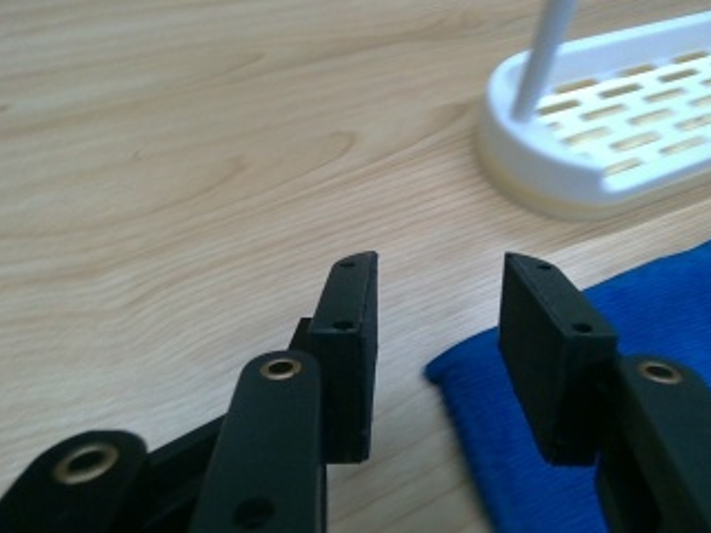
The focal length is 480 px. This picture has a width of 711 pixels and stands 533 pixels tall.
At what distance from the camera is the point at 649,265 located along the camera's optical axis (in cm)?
15.0

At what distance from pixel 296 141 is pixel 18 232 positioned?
9.4cm

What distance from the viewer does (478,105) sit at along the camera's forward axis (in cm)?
19.8

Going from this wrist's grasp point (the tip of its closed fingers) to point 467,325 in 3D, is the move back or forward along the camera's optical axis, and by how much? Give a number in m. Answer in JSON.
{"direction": "forward", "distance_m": 0.028}

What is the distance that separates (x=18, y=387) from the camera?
13.1 cm

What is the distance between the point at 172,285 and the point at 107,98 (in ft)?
0.316

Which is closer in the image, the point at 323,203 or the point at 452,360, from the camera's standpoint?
the point at 452,360

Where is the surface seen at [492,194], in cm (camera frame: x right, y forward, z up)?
(4.9, 17.0, 2.6)

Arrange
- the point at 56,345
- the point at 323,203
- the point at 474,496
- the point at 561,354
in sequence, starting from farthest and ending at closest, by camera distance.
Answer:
the point at 323,203
the point at 56,345
the point at 474,496
the point at 561,354

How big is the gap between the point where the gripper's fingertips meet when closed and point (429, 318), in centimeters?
3.1

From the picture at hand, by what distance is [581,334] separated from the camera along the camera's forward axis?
0.070 m

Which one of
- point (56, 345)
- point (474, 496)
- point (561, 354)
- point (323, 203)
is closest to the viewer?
point (561, 354)

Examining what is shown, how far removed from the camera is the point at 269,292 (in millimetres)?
147

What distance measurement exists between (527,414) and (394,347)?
0.056 meters

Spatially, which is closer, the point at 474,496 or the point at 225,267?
the point at 474,496

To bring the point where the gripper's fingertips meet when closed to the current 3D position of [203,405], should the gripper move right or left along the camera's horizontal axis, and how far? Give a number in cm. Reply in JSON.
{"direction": "left", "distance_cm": 5.8}

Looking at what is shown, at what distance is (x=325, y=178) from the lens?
174 millimetres

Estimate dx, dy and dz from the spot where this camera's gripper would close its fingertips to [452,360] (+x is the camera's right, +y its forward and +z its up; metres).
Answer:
(0.008, 0.018, -0.018)

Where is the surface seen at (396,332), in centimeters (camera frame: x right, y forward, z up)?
(1.2, 14.0, -1.9)

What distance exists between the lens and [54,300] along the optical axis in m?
0.146

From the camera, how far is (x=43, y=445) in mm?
123

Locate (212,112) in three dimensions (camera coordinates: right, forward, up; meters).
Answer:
(-0.056, 0.193, 0.060)

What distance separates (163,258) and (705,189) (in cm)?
19.4

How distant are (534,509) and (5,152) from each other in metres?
0.204

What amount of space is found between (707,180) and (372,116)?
0.131 m

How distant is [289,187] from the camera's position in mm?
171

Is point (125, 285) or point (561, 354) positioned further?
point (125, 285)
